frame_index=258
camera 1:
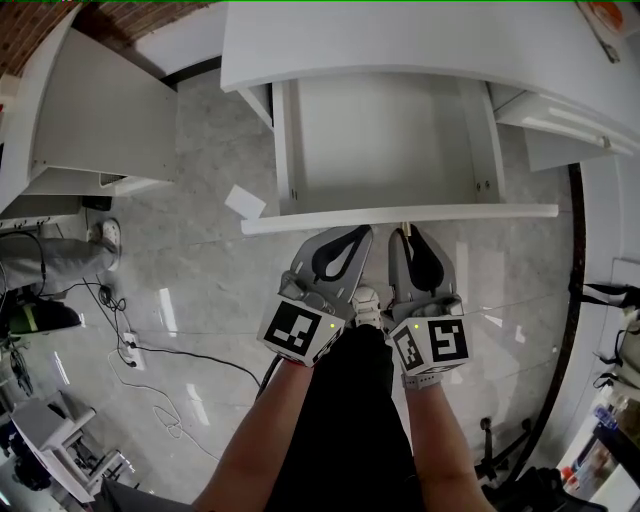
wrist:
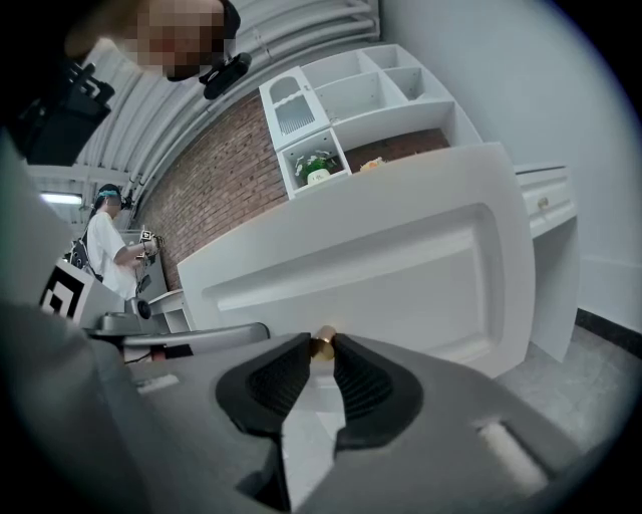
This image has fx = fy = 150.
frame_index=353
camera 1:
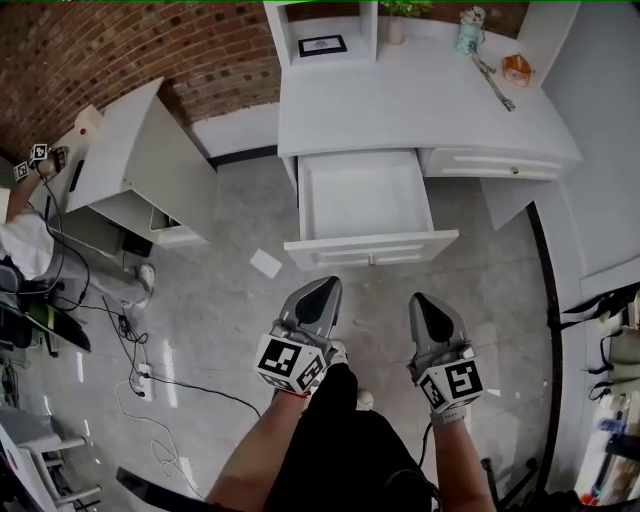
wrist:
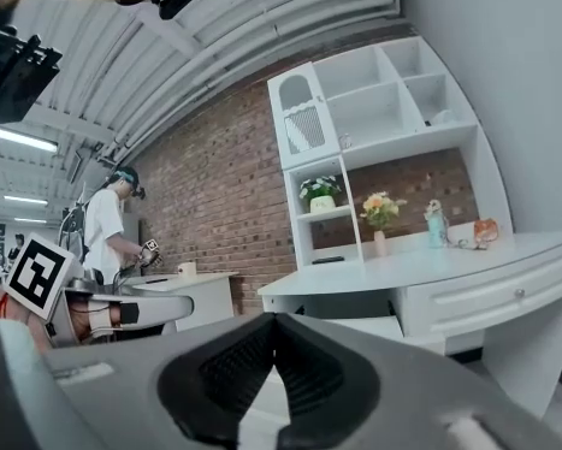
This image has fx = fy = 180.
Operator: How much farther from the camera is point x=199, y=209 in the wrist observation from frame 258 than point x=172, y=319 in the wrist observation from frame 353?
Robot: 1053 mm
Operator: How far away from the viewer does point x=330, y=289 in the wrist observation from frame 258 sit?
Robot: 114 mm
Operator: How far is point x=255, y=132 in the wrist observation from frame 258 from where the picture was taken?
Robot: 1014 mm
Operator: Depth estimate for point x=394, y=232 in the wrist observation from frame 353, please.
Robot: 940 mm
